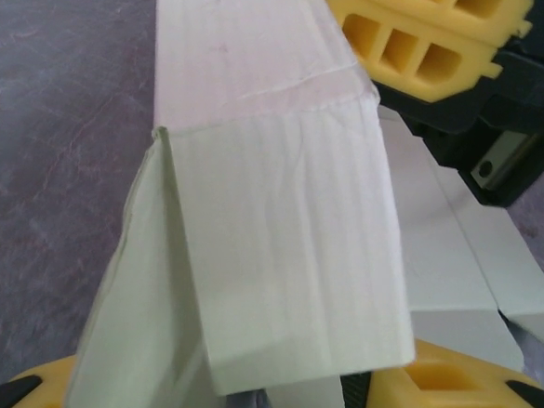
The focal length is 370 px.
Given the spot at column 100, row 140 and the spot at column 27, row 208, return the one farther from the camera.
A) the spot at column 100, row 140 B) the spot at column 27, row 208
A
140 mm: is the spot at column 54, row 14 farther than that from the camera?
A) Yes B) No
A
Note to self: check how much farther the spot at column 469, row 274 is from the camera than the spot at column 51, row 144.
A) 36 mm B) 53 mm
A
